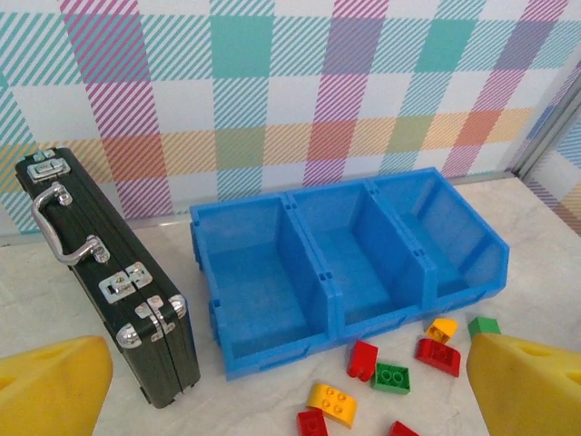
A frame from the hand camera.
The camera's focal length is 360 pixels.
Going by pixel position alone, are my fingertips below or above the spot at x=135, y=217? below
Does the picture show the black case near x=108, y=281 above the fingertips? yes
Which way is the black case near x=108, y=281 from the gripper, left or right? left
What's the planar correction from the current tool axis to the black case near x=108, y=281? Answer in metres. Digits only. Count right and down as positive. [-0.160, 0.119]
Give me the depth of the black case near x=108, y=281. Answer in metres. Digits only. 0.321
